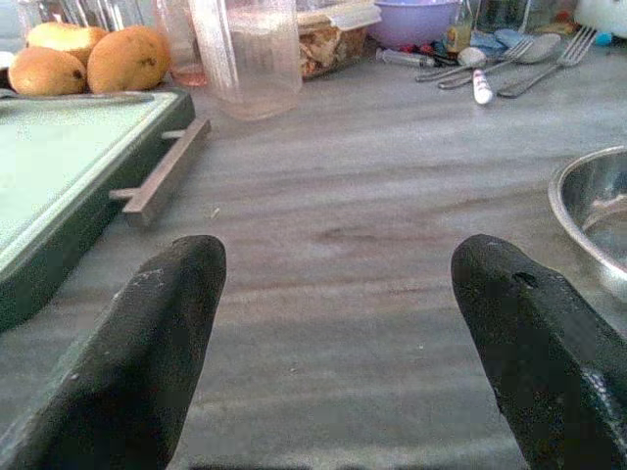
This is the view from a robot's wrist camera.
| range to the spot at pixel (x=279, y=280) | 0.184 m |
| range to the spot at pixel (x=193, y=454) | 0.125 m |
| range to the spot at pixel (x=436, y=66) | 0.441 m |
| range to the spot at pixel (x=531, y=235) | 0.197 m |
